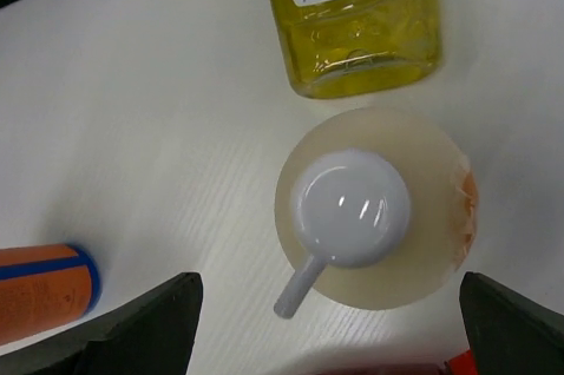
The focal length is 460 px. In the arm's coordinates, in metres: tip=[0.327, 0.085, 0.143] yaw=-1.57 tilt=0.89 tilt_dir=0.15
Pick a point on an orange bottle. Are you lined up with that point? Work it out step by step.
Orange bottle: pixel (15, 294)
Where the gripper would land if lowered straight down: (328, 283)
Error right in the picture ≈ -0.186 m
Error up in the picture ≈ -0.018 m
Picture right, in the arm's axes = (cos(yaw), sin(yaw)) = (cos(-1.57), sin(-1.57)) = (0.001, -1.000)
Picture up, in the arm's axes = (-sin(yaw), cos(yaw)) = (1.000, 0.001)
Move = error right · picture right + error up · picture up = -0.186 · (0.001, -1.000) + (-0.018) · (1.000, 0.001) = (-0.018, 0.186) m
Target = tip + move = (0.327, 0.085) + (-0.018, 0.186) = (0.309, 0.271) m
Length of the move = √((-0.018)² + 0.186²) = 0.187 m
Lined up (within 0.02 m)? 0.187 ≥ 0.02, so no
